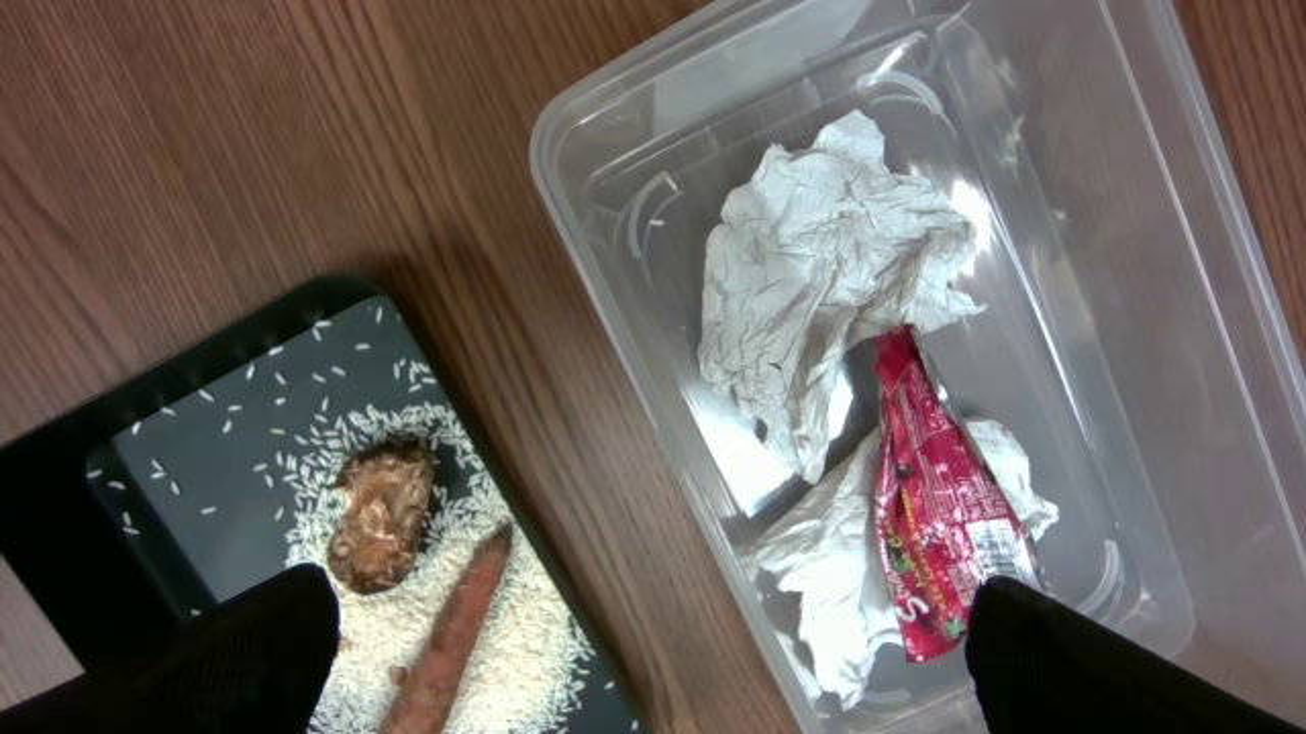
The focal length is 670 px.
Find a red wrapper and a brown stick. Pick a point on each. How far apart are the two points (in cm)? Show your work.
Red wrapper: pixel (953, 541), depth ≈ 27.3 cm
Brown stick: pixel (423, 702), depth ≈ 28.7 cm
Gap in the image plane ≈ 23.6 cm
Depth gap = 28.7 - 27.3 = 1.4 cm
Distance = √(gap in the image plane² + depth gap²) = √(23.6² + 1.4²) = 23.6 cm
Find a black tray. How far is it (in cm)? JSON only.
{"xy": [119, 584], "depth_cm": 29.6}
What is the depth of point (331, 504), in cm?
30.1
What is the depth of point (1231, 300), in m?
0.211
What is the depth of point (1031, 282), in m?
0.303
